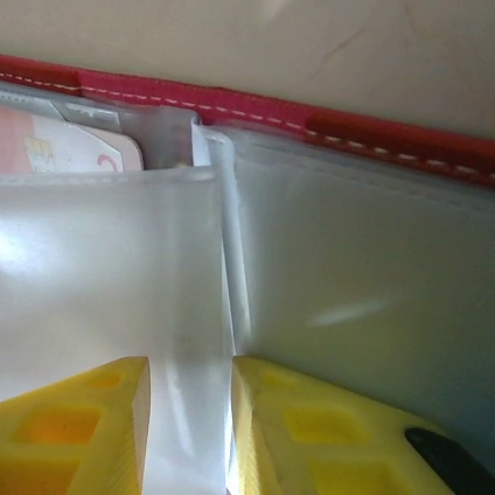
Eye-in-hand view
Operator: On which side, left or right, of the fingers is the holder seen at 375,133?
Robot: Right
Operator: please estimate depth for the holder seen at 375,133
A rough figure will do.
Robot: 0.05 m
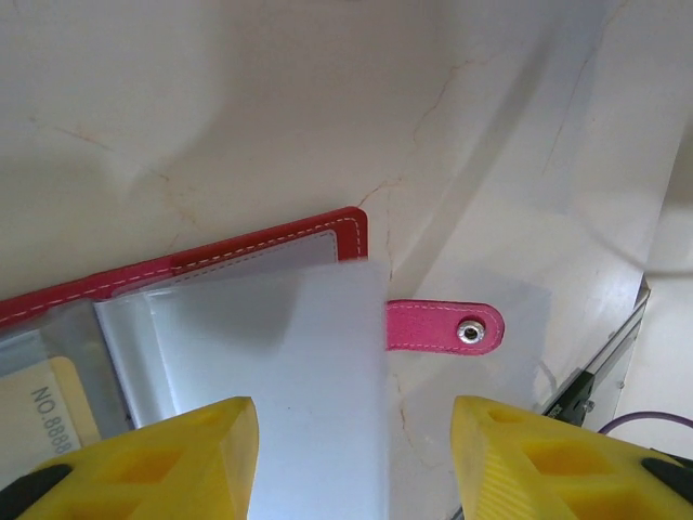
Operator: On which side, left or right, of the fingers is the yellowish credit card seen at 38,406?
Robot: Left
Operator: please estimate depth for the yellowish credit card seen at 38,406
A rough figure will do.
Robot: 0.08 m
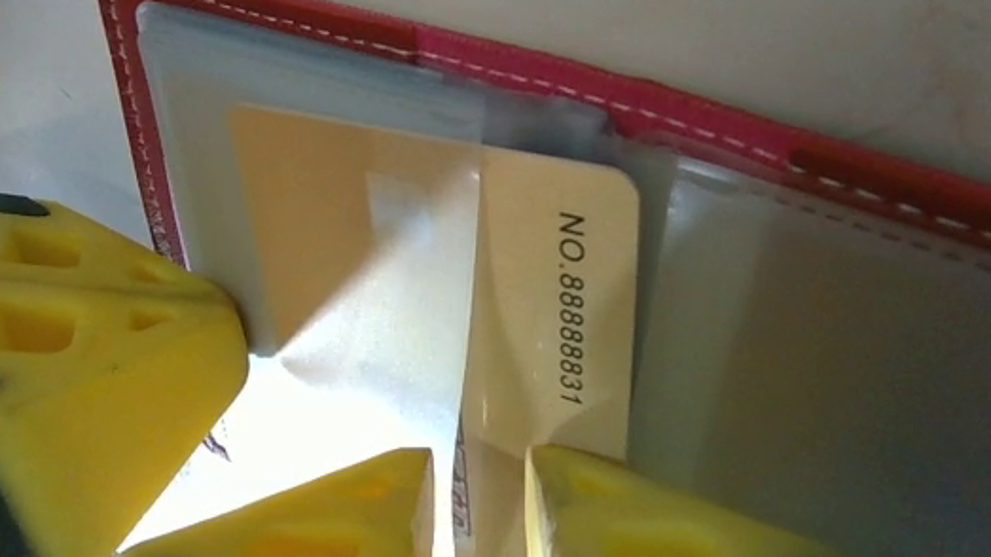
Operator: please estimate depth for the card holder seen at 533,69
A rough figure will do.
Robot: 0.08 m
